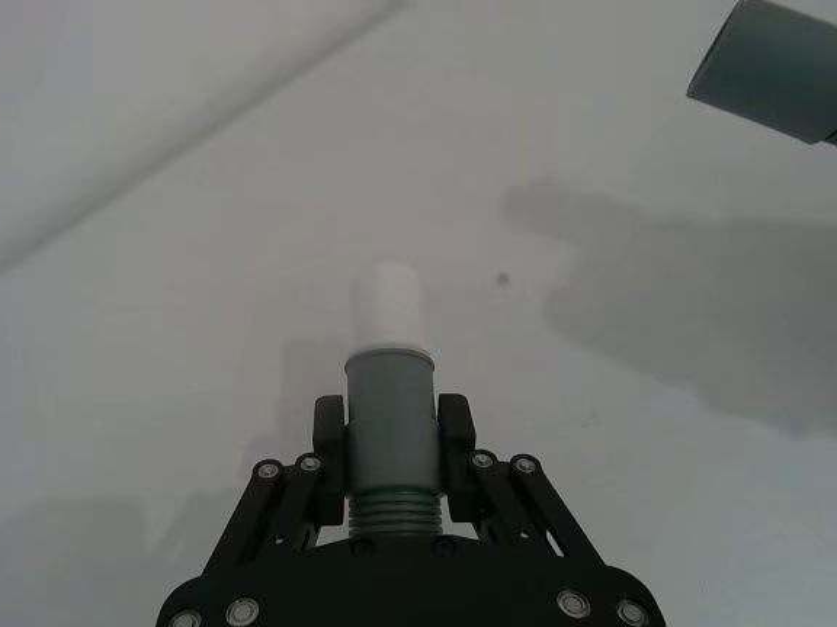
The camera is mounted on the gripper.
Q1. Estimate the smooth narrow cuff at column 388, row 399's real width, not how big it looks in the image.
A1. 0.023 m

Q2. How far does the smooth narrow cuff at column 388, row 399 extend at its longest?
(A) 0.022 m (B) 0.036 m
A2. (B)

